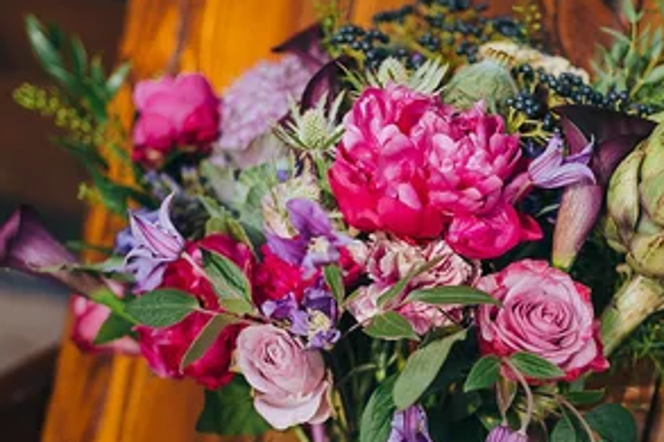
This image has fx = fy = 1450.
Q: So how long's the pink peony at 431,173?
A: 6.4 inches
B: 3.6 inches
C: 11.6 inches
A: B
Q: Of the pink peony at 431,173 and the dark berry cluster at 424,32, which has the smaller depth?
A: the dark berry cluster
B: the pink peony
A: B
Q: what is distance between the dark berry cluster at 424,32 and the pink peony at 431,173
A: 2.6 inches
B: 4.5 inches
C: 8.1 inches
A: C
